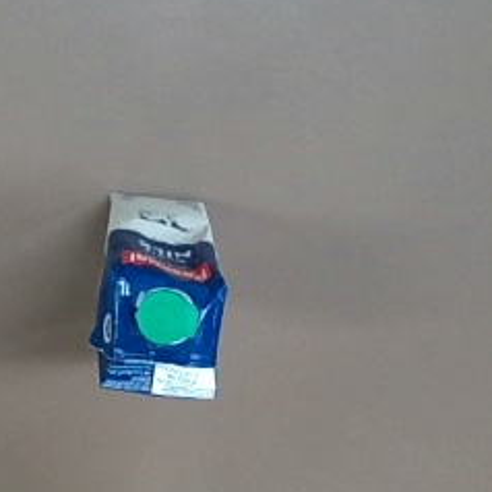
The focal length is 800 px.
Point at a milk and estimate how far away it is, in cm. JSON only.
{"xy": [162, 317], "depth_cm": 45.4}
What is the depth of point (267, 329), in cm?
67.6
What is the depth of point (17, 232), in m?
0.648
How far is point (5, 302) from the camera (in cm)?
66.3
